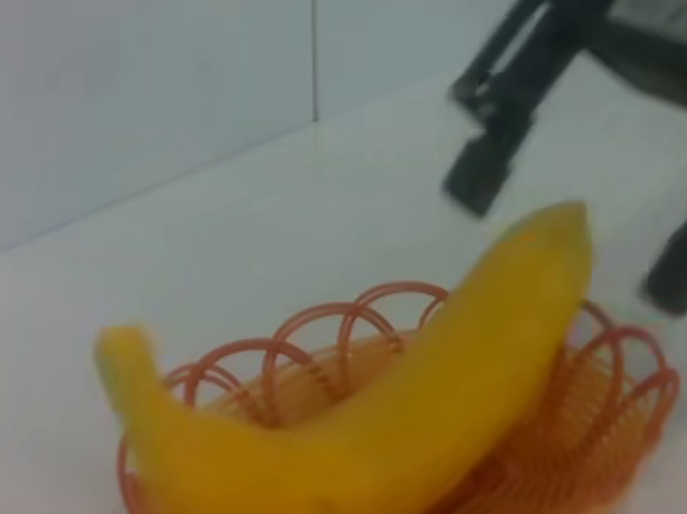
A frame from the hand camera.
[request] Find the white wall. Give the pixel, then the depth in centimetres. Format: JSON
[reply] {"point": [9, 2], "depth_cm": 47}
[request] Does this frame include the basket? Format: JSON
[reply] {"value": true}
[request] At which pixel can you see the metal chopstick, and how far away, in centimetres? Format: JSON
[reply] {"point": null, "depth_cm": null}
